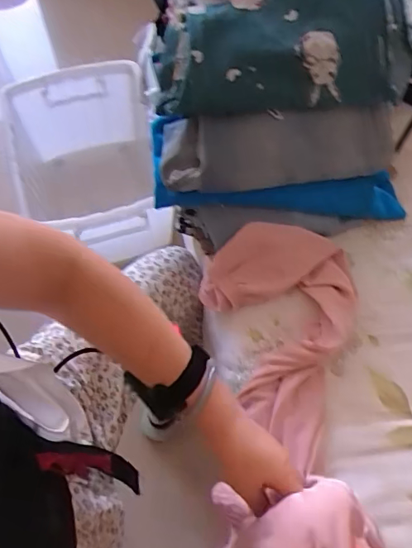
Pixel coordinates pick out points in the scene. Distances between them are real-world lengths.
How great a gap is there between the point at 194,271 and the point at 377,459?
35.0 cm

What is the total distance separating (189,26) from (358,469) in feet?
1.928

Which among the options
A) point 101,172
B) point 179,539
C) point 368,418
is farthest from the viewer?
point 101,172

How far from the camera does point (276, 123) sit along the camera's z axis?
62.5 cm

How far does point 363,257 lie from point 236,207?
197 millimetres

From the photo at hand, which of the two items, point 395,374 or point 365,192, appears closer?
point 395,374

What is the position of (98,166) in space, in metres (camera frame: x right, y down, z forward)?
(-0.296, -0.297, 1.293)

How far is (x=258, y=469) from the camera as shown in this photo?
45.7 centimetres

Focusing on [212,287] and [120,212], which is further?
[120,212]

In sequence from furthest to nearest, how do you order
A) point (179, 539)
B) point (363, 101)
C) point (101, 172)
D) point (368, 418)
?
point (101, 172), point (179, 539), point (363, 101), point (368, 418)

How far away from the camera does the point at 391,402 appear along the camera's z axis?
0.594m

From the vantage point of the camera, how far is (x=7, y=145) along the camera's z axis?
1.104 m

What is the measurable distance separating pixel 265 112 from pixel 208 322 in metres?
0.298

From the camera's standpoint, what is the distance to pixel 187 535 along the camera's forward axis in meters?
0.962

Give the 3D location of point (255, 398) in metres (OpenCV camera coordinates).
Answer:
(0.061, 0.156, 0.588)

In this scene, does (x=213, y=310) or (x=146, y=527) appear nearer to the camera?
(x=213, y=310)

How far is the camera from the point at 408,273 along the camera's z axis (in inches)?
26.52

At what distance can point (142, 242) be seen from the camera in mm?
1059

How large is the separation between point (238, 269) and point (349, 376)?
201 mm

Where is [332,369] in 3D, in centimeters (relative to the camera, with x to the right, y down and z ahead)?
(16.3, 12.3, 60.8)

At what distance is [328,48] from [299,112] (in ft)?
0.273

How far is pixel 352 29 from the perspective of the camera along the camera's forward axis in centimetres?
61.5

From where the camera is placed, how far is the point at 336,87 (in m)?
0.617
